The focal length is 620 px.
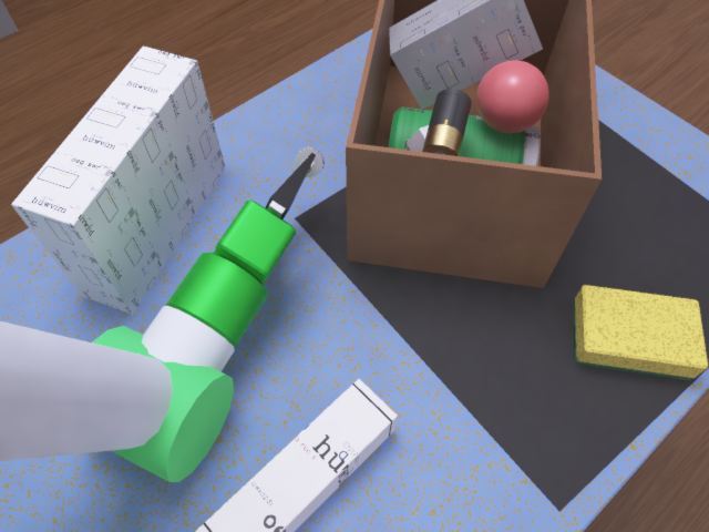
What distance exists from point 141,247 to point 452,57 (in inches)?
13.68

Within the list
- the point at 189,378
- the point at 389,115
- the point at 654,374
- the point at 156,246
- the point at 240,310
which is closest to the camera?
the point at 189,378

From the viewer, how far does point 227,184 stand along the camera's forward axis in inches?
27.13

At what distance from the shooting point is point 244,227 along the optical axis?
1.663 feet

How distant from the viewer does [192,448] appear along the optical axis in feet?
1.584

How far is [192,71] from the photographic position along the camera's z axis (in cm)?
57.1

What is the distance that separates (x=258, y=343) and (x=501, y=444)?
0.787 ft

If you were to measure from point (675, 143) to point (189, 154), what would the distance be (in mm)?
552

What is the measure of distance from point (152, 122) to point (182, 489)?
0.314 m

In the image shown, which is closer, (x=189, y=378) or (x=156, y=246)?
(x=189, y=378)

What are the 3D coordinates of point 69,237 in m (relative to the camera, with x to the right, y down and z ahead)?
(-0.231, -0.023, 0.498)

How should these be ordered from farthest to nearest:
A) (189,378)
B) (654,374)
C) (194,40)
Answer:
1. (194,40)
2. (654,374)
3. (189,378)

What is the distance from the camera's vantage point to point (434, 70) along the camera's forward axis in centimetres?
60.2

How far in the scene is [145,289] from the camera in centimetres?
61.2

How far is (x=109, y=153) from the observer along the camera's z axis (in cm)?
51.2

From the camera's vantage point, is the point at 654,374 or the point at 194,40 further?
the point at 194,40

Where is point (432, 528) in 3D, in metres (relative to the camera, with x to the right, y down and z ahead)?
(0.064, 0.214, 0.502)

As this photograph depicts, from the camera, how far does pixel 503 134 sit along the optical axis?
0.603 m

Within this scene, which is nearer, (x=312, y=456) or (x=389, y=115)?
(x=312, y=456)

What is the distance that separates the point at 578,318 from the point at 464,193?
17.6cm

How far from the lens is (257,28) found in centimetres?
180.3

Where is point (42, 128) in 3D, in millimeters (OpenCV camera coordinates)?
(-807, -357, 1594)

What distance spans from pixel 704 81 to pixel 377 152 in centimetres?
158.0
